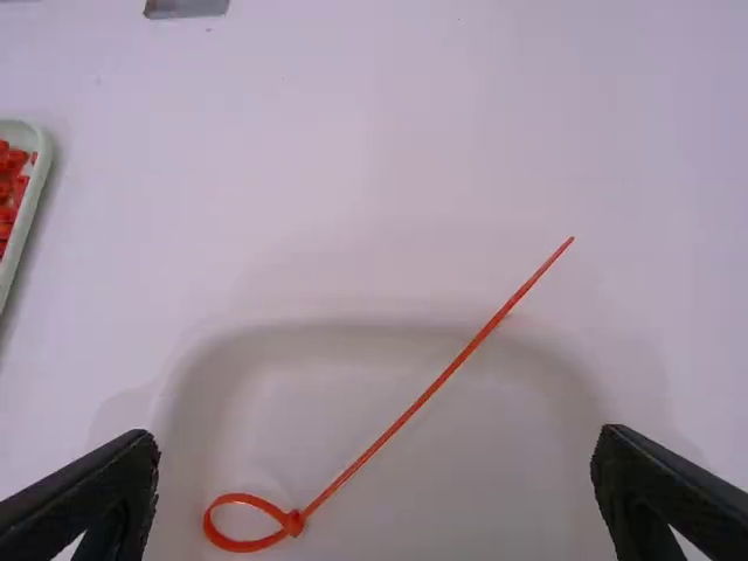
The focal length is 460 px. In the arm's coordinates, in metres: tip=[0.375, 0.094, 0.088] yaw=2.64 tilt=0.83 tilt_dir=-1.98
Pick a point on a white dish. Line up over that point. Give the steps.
White dish: pixel (16, 205)
Going straight down, the gripper lands at: (406, 461)
Gap right in the picture ≈ -0.229 m
Gap up in the picture ≈ 0.145 m
Picture right, in the arm's axes = (cos(yaw), sin(yaw)) = (cos(2.64), sin(2.64)) = (-0.877, 0.481)
Picture up, in the arm's axes = (-sin(yaw), cos(yaw)) = (-0.481, -0.877)
Move = gap right * picture right + gap up * picture up = -0.229 * (-0.877, 0.481) + 0.145 * (-0.481, -0.877) = (0.131, -0.237) m
Target = tip + move = (0.375, 0.094) + (0.131, -0.237) = (0.506, -0.143) m
Distance to move = sqrt(0.131^2 + (-0.237)^2) = 0.271 m
Lined up already (within 0.02 m)? 0.271 >= 0.02, so no
